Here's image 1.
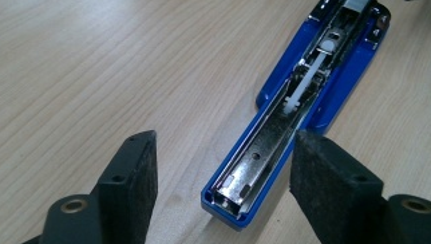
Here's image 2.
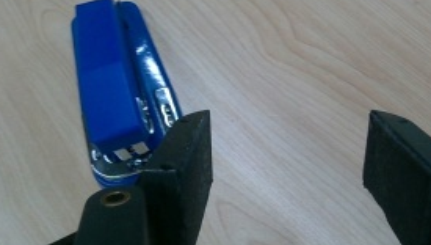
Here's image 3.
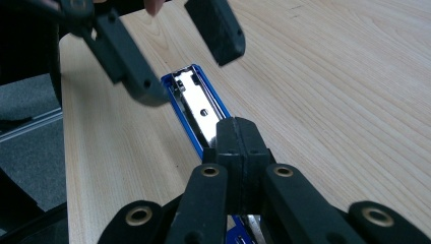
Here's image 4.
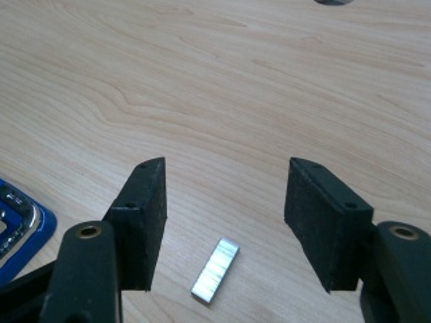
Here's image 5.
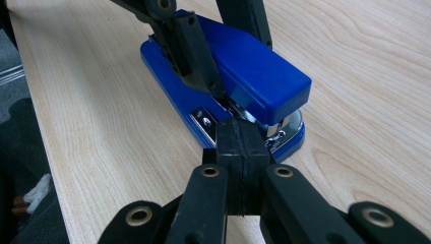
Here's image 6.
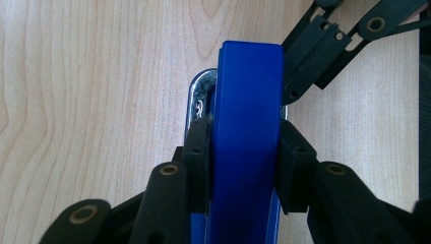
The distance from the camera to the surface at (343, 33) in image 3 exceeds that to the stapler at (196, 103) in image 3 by 133 mm.
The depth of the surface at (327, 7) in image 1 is 233 mm.
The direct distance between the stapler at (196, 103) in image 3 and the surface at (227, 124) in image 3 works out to 30 mm.
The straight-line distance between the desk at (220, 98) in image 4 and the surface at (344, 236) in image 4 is 203 mm.
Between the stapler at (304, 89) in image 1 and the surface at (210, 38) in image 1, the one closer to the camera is the stapler at (304, 89) in image 1.
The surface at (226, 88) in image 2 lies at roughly 227 mm from the camera.
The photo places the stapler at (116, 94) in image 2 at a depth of 174 mm.
